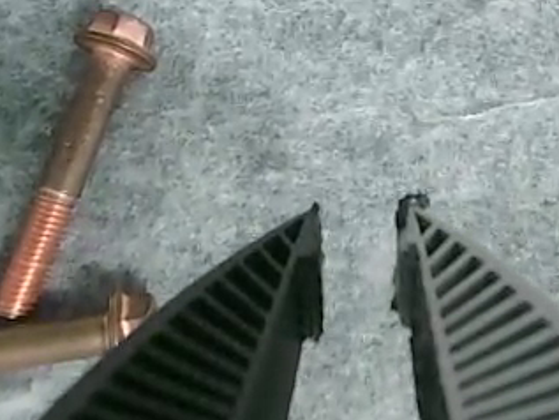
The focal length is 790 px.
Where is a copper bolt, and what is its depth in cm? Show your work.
Pixel: (119, 37)
Opposite edges: (40, 293), (126, 15)
Apparent size = sqrt((126 - 40)^2 + (293 - 15)^2) = 291 px
Actual size ≈ 6.8 cm
Distance = focal length * actual size / apparent size = 790 * 6.8 / 291 = 18.5 cm
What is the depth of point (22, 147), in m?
0.19
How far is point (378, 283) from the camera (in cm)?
20.5
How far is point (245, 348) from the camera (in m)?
0.10
